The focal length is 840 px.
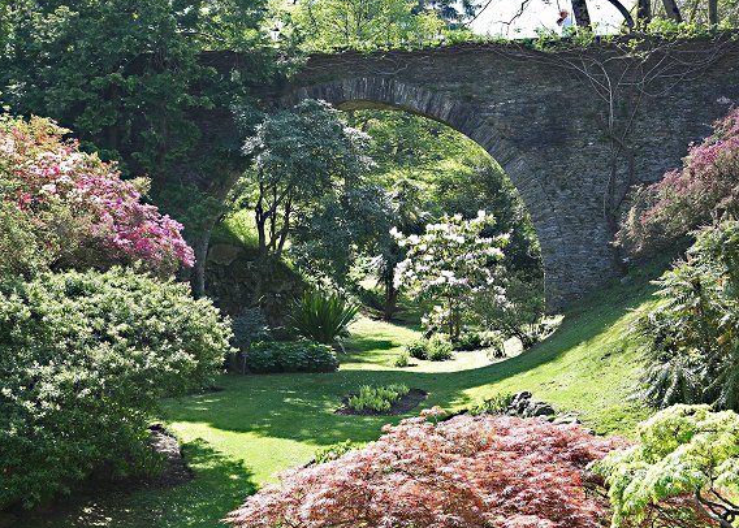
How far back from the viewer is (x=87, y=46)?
13464 millimetres

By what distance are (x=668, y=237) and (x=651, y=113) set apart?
336 cm

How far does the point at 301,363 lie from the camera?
1341cm

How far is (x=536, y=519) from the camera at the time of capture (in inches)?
131

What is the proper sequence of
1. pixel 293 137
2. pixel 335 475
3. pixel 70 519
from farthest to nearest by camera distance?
pixel 293 137 > pixel 70 519 > pixel 335 475

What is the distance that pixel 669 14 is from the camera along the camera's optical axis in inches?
680

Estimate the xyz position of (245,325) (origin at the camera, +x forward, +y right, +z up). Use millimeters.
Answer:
(12973, -1931, -960)

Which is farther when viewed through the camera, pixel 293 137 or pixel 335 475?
pixel 293 137

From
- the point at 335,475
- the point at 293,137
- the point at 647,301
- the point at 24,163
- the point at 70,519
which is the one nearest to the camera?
the point at 335,475

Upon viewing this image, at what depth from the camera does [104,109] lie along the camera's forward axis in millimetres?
13839

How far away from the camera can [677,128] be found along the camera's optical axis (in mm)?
14224

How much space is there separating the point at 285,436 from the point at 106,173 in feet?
12.2

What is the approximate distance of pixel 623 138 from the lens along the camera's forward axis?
1428 cm

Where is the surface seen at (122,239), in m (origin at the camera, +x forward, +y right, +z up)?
(8.76, -2.59, 0.25)

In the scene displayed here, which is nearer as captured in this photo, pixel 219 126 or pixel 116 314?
pixel 116 314

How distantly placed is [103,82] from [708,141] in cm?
915

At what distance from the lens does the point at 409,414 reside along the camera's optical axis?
9.91 metres

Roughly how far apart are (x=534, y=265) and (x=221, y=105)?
10.0 metres

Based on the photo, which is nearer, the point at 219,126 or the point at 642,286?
the point at 642,286

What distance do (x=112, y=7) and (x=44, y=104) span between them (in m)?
1.99

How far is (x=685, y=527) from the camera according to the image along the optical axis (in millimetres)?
3726

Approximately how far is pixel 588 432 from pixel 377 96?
427 inches

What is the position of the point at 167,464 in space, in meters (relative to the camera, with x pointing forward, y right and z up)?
(7.65, -1.86, -1.85)
